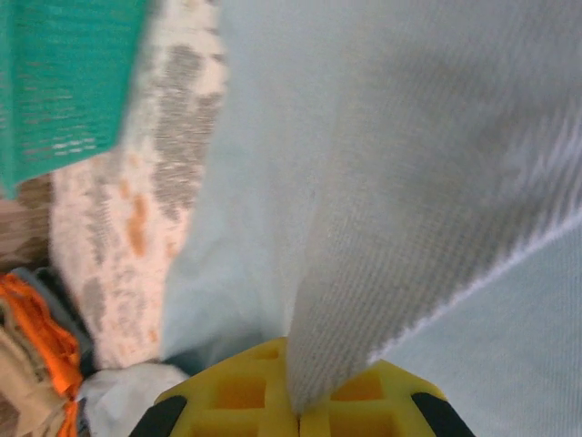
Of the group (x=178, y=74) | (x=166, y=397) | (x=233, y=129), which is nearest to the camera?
(x=166, y=397)

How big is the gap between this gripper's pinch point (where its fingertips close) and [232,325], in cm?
21.7

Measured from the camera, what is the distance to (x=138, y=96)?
333 mm

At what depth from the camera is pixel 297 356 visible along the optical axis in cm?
7.7

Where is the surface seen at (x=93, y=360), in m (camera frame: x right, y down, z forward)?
(-0.364, 0.259, 0.638)

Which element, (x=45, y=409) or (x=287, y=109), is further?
(x=45, y=409)

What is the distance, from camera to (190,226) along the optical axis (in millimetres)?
313

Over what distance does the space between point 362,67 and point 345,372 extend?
0.14 m

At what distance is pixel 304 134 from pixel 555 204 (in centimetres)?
13.1

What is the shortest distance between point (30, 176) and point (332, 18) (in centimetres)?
29.9

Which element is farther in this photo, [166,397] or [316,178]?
[316,178]

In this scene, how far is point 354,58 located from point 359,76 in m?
0.01

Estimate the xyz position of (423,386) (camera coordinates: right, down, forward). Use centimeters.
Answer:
(2.4, 3.1, 6.5)

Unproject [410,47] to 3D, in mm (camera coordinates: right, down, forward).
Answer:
(50, -73, 151)

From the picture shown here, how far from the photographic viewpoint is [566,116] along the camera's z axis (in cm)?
11.4

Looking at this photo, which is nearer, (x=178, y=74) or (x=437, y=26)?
(x=437, y=26)

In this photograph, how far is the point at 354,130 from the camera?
0.17m

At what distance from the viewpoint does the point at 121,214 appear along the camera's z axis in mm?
416

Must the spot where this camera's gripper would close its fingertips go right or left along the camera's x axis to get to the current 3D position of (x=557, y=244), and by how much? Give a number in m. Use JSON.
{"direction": "right", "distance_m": 0.098}

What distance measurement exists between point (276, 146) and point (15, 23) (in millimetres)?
185

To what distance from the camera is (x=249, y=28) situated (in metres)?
0.22

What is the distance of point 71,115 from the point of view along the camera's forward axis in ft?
1.01

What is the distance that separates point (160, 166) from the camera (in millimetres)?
329

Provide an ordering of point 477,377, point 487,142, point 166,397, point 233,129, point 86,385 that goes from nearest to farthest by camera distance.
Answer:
1. point 166,397
2. point 487,142
3. point 477,377
4. point 233,129
5. point 86,385

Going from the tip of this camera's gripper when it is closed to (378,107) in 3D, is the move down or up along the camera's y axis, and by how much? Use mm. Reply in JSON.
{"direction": "up", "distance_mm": 86}

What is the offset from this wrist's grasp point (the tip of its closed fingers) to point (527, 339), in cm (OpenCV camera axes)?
(9.6, 1.5, 5.3)

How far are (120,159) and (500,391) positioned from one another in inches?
15.44
